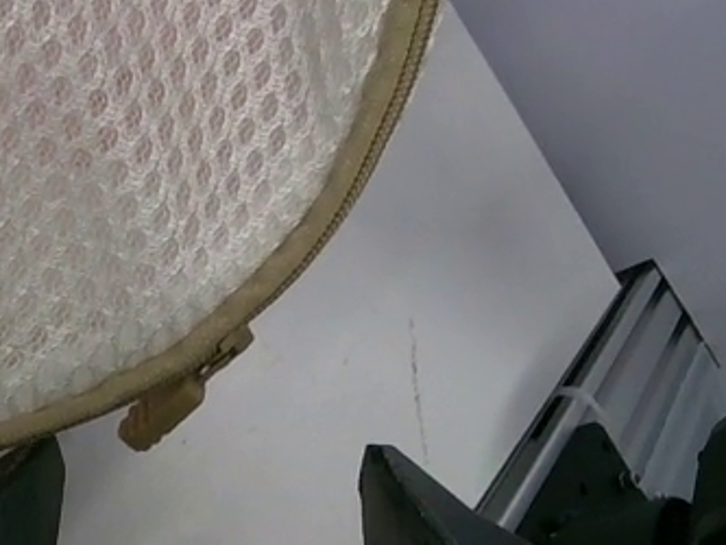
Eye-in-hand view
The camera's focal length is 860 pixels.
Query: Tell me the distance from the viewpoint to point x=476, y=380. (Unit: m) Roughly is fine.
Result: 0.43 m or so.
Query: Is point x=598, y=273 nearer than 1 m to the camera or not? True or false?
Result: True.
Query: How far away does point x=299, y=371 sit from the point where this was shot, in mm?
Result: Depth: 345 mm.
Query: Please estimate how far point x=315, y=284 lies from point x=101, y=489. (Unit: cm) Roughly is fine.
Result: I'd say 14 cm.
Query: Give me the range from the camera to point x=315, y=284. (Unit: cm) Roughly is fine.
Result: The depth is 37 cm.
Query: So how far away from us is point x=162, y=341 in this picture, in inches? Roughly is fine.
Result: 5 in, roughly.
